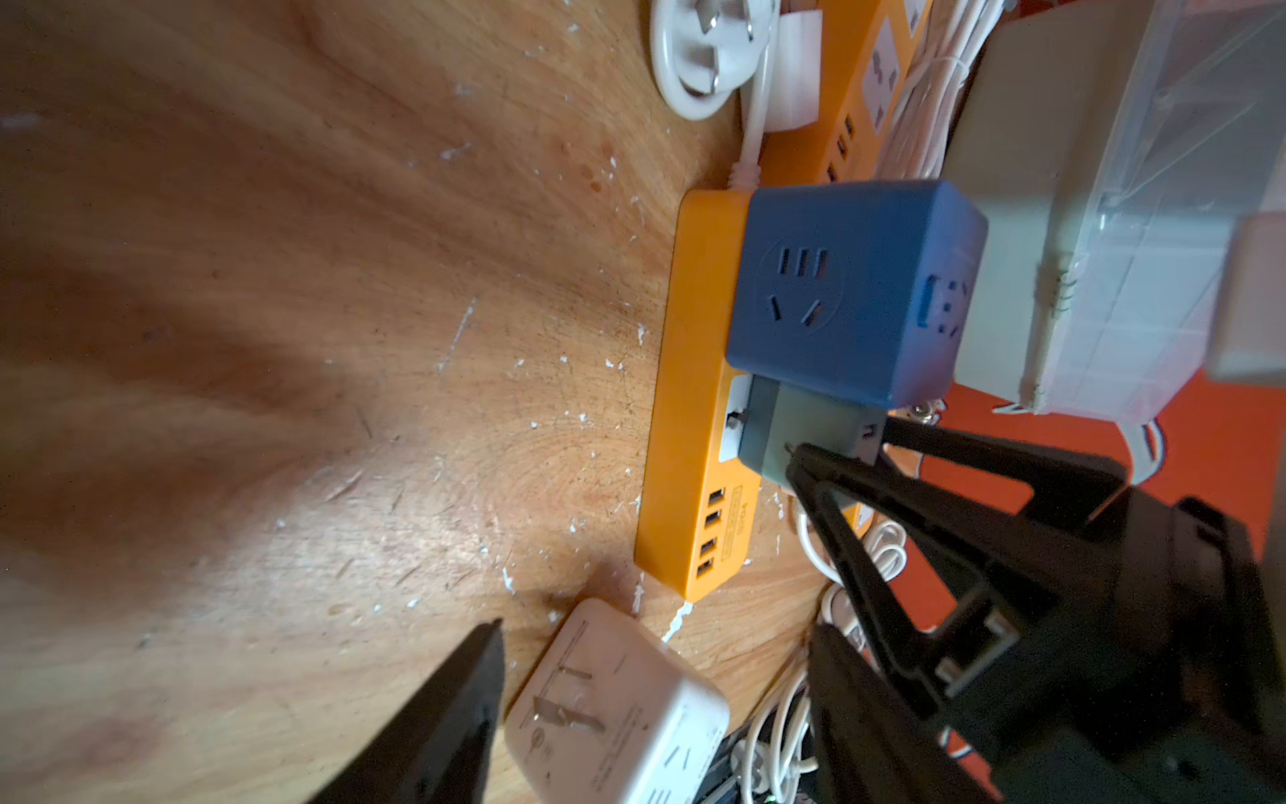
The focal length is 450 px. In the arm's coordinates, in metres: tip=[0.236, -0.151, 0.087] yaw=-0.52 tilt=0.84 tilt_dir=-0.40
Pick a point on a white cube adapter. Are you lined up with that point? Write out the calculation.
White cube adapter: at (613, 703)
Going straight down, the gripper lands at: (477, 502)
Gap right in the image ≈ 0.019 m
Gap up in the image ≈ -0.069 m
Image right, in the arm's axes = (cos(yaw), sin(yaw)) = (cos(-0.52), sin(-0.52)) = (0.868, -0.497)
Image up, in the arm's axes = (-sin(yaw), cos(yaw)) = (0.497, 0.868)
Move = gap right × image right + gap up × image up = 0.019 × (0.868, -0.497) + (-0.069) × (0.497, 0.868) = (-0.018, -0.069) m
Goal = tip + move = (0.236, -0.151) + (-0.018, -0.069) = (0.218, -0.220) m
Distance to move = √((-0.018)² + (-0.069)²) = 0.071 m
Lined up (within 0.02 m)? 0.071 ≥ 0.02, so no
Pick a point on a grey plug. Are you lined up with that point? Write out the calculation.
Grey plug: at (800, 432)
Going straight down, the gripper lands at: (477, 502)
Gap right in the image ≈ 0.100 m
Gap up in the image ≈ 0.005 m
Image right, in the arm's axes = (cos(yaw), sin(yaw)) = (cos(-0.52), sin(-0.52)) = (0.868, -0.497)
Image up, in the arm's axes = (-sin(yaw), cos(yaw)) = (0.497, 0.868)
Move = gap right × image right + gap up × image up = 0.100 × (0.868, -0.497) + 0.005 × (0.497, 0.868) = (0.089, -0.045) m
Goal = tip + move = (0.236, -0.151) + (0.089, -0.045) = (0.325, -0.196) m
Distance to move = √(0.089² + (-0.045)²) = 0.100 m
Lined up (within 0.02 m)? 0.100 ≥ 0.02, so no
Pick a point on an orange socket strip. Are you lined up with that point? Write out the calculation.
Orange socket strip: at (688, 418)
Going straight down, the gripper lands at: (477, 502)
Gap right in the image ≈ 0.081 m
Gap up in the image ≈ 0.005 m
Image right, in the arm's axes = (cos(yaw), sin(yaw)) = (cos(-0.52), sin(-0.52)) = (0.868, -0.497)
Image up, in the arm's axes = (-sin(yaw), cos(yaw)) = (0.497, 0.868)
Move = gap right × image right + gap up × image up = 0.081 × (0.868, -0.497) + 0.005 × (0.497, 0.868) = (0.073, -0.036) m
Goal = tip + move = (0.236, -0.151) + (0.073, -0.036) = (0.309, -0.187) m
Distance to move = √(0.073² + (-0.036)²) = 0.081 m
Lined up (within 0.02 m)? 0.081 ≥ 0.02, so no
